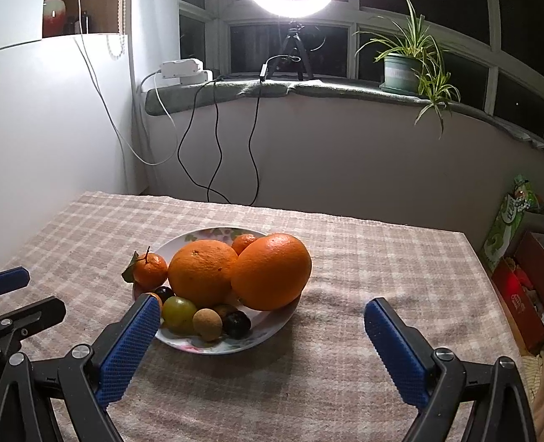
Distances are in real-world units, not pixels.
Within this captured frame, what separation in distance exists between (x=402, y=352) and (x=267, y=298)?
0.145 m

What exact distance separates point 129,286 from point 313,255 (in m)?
0.243

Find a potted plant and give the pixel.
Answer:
[401, 69]

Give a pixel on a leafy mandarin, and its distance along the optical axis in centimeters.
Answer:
(149, 269), 23.2 centimeters

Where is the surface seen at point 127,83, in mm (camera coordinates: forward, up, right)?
(598, 411, -421)

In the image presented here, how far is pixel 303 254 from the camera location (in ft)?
0.732

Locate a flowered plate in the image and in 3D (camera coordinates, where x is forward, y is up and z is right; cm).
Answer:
(216, 349), at (19.1, -10.6, -4.5)

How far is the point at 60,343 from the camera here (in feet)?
0.626

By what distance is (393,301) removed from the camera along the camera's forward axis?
0.877ft

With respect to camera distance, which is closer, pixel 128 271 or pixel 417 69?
pixel 128 271

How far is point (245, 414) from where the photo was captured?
16.5 centimetres

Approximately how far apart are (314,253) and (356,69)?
1.204 meters

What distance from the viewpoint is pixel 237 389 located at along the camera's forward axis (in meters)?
0.185

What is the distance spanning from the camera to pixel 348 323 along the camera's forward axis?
247 mm

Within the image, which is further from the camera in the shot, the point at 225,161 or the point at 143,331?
the point at 225,161

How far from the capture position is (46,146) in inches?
14.95

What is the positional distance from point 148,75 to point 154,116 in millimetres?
172

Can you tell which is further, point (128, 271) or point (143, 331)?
point (128, 271)

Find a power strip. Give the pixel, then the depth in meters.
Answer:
(183, 70), 0.605 meters

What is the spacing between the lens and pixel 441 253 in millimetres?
339

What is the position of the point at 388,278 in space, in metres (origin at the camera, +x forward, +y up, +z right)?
(0.302, -0.072, 0.149)
